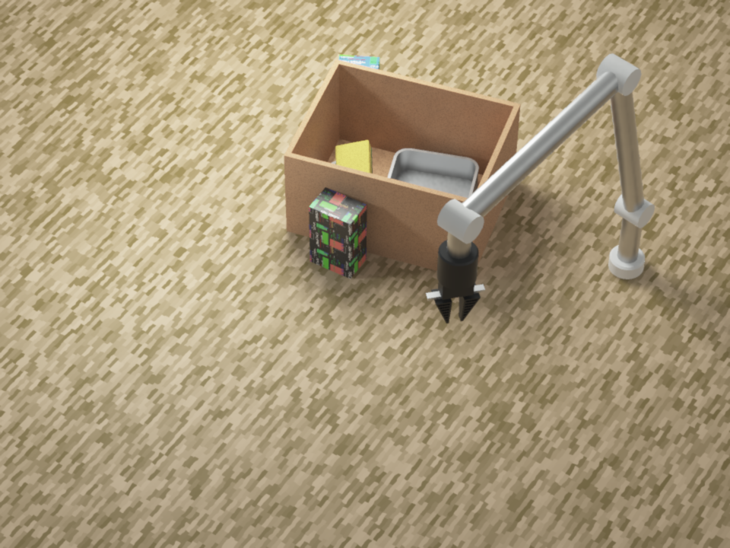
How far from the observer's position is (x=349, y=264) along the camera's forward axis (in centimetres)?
413.2

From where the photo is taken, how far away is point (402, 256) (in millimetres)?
4183

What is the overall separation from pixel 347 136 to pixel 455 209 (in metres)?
0.96

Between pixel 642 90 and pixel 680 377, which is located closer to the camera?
pixel 680 377

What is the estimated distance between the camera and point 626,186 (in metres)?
3.96

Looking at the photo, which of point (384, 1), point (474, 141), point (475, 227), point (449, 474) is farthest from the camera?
point (384, 1)

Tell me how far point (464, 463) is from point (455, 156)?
0.75m

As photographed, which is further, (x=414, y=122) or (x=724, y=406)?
(x=414, y=122)

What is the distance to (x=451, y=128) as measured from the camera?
14.074ft

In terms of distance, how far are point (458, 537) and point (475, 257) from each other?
0.54 metres

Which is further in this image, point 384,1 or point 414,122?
point 384,1

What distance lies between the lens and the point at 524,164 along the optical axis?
3.56m

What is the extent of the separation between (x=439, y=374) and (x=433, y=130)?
584mm

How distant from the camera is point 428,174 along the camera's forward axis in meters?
4.35

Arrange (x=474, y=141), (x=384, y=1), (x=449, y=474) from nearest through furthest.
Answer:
1. (x=449, y=474)
2. (x=474, y=141)
3. (x=384, y=1)

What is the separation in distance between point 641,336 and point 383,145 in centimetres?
72.3

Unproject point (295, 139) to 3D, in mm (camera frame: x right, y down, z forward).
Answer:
(-139, -268, 4117)

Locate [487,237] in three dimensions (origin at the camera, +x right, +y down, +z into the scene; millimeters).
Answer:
(249, -75, 4209)

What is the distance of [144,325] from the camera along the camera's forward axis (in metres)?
4.08

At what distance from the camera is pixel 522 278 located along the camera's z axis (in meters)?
4.17

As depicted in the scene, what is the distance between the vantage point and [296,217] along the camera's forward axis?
4209 millimetres

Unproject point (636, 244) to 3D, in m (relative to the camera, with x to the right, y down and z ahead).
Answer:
(0.541, -0.058, 4.111)

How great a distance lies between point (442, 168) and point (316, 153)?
0.27 meters
